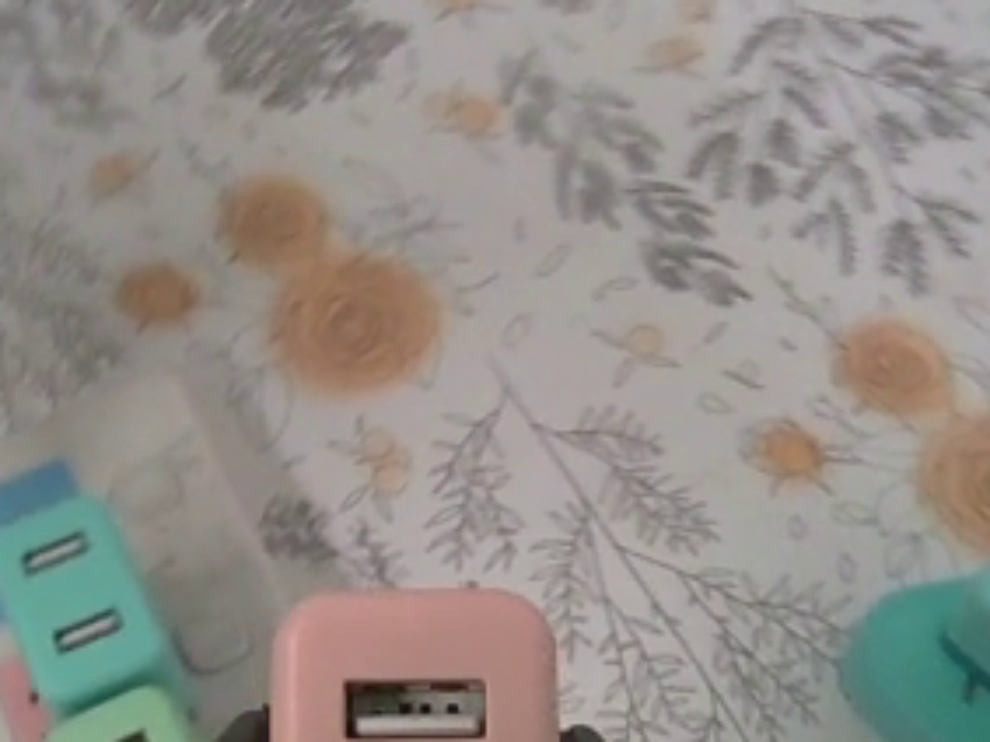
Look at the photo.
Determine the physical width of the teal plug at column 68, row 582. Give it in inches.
1.0 inches
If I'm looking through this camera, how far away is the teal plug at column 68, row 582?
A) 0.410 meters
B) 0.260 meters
B
